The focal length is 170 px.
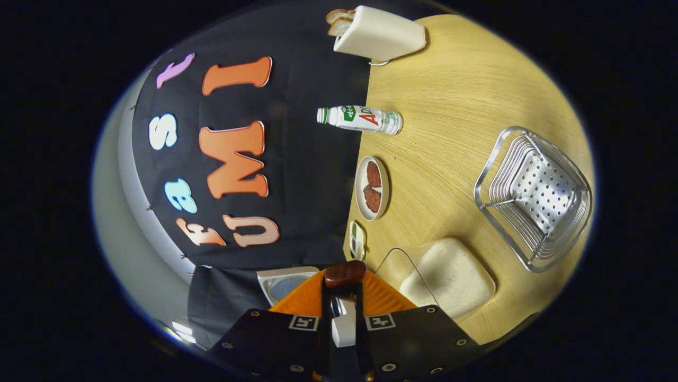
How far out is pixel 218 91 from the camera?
0.40 m

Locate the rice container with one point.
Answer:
[447, 276]

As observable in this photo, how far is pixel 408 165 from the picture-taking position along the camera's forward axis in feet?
1.14

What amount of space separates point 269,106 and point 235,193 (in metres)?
0.48

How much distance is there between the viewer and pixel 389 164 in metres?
0.43

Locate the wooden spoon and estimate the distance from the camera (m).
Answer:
(344,274), 0.108 m

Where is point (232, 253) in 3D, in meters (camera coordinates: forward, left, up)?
(0.968, 0.785, -0.491)

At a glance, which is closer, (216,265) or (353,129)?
(353,129)

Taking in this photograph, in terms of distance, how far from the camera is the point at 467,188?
0.19 metres

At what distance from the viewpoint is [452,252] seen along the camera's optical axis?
18.6 centimetres

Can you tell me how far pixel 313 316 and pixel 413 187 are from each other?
329 mm

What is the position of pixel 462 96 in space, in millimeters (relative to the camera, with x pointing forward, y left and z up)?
(158, -180, 163)

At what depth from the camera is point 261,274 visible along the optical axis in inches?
16.76

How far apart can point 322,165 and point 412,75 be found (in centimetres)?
54.9

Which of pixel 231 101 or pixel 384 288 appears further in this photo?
pixel 231 101

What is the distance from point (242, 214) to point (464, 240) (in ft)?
3.05

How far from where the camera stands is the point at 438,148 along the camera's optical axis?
0.24m

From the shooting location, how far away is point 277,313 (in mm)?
64

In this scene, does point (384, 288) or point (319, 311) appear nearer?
point (319, 311)
